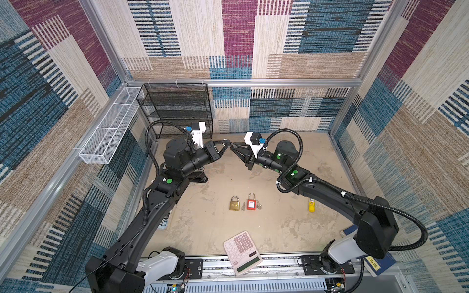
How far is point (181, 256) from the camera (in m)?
0.661
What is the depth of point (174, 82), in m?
0.940
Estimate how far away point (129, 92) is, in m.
0.938
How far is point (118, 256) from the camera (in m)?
0.390
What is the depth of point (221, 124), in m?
1.219
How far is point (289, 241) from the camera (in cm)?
81.1
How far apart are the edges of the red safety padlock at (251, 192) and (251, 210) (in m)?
0.093
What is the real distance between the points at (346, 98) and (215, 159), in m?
0.926
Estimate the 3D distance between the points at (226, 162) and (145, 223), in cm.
67.6
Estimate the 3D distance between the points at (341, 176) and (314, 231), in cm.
37.0
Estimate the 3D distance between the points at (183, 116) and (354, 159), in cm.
105.4
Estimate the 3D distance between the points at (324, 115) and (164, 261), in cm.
115.2
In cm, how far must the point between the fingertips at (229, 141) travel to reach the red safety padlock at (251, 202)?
38.8
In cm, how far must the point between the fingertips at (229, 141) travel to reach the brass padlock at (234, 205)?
38.3
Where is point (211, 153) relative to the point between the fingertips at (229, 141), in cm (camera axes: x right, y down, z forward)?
-5.2, 4.0, -8.3
